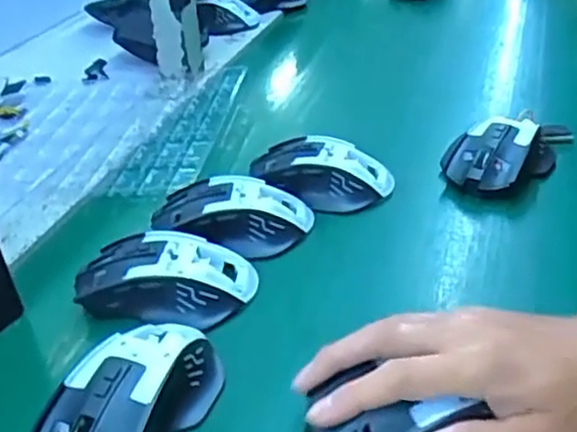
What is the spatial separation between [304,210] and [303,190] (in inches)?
0.86

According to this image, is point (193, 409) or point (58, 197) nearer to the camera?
point (193, 409)

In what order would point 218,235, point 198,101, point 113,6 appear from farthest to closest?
point 113,6 → point 198,101 → point 218,235

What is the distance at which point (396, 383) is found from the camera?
31.6 cm

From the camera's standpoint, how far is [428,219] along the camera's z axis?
20.68 inches

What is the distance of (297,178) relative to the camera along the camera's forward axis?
526mm

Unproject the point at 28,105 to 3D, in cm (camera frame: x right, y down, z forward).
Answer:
(-27.1, -11.6, 71.9)

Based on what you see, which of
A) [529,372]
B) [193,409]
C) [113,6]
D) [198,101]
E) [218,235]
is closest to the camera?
[529,372]

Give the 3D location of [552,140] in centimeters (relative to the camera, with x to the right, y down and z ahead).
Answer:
(23.8, -6.8, 58.9)

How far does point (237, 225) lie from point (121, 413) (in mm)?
171

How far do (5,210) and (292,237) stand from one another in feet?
0.78

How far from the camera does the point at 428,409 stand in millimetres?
316

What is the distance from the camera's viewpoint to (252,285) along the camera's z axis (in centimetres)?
45.2

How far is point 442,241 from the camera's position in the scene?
0.49m

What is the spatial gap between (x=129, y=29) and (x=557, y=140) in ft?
1.59

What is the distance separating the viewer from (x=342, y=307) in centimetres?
47.5

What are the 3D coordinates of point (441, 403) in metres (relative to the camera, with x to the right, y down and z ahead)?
(0.073, 0.089, 0.316)

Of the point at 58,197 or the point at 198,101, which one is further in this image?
the point at 198,101

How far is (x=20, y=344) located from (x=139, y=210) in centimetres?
14.2

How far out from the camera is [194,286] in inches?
16.75

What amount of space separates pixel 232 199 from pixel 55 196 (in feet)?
0.56

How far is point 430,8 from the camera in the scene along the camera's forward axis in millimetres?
985

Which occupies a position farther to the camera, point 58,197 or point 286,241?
point 58,197
